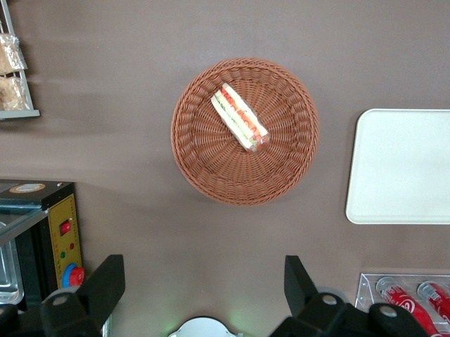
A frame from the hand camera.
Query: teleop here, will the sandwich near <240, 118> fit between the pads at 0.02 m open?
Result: no
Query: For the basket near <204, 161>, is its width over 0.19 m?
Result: yes
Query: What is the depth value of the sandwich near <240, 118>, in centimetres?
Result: about 48.6 cm
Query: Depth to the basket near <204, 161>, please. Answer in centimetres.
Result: about 59.8 cm
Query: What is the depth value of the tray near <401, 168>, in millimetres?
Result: about 615 mm
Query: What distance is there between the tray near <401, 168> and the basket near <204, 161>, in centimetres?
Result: about 44.7 cm
